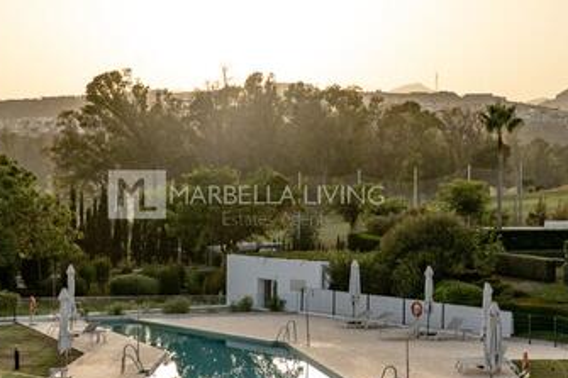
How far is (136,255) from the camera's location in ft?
184

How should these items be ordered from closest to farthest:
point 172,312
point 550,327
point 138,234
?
point 550,327 < point 172,312 < point 138,234

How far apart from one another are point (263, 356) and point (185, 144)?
161 feet

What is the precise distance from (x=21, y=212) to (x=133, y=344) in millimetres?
16556

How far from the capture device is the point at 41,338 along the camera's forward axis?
3462cm

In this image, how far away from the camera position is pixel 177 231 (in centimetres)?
5240

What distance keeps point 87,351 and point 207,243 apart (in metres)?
21.9

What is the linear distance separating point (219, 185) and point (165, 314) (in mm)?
13724

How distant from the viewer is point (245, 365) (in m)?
30.4

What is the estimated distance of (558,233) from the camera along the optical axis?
48.8 m

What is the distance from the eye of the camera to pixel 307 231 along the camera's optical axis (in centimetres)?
5428

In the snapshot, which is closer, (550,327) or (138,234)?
(550,327)

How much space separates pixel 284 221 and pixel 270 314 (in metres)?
14.3

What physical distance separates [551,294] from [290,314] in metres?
9.92

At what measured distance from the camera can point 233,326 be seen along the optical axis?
3693cm

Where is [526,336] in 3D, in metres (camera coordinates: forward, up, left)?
(32.81, -4.64, -7.60)

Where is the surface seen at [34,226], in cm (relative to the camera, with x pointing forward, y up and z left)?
(4656, -170, 1131)

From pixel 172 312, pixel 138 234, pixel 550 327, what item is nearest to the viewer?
pixel 550 327

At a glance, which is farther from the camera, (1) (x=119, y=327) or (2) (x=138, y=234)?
(2) (x=138, y=234)

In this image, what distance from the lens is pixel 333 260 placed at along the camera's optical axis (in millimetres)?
40941

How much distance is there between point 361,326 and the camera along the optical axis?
3578 centimetres

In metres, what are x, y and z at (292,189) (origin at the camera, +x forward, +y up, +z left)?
(57.31, -0.01, -0.44)
